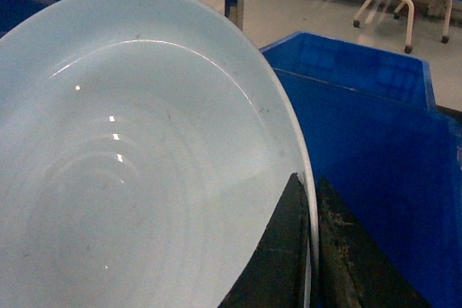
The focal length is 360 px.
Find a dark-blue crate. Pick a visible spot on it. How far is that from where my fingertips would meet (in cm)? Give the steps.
Where the fingertips would meet: pixel (305, 186), depth ≈ 10.1 cm
Dark-blue crate: pixel (388, 74), depth ≈ 89.9 cm
Ahead = object depth − fingertip depth = 89.9 − 10.1 = 79.8 cm
Right of the fingertips ≈ 27.9 cm
Down from the fingertips ≈ -9.8 cm
Straight-line distance = √(ahead² + right² + down²) = √(79.8² + 27.9² + (-9.8)²) = 85.1 cm
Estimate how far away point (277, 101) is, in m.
0.099
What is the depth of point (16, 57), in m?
0.146
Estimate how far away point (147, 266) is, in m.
0.117
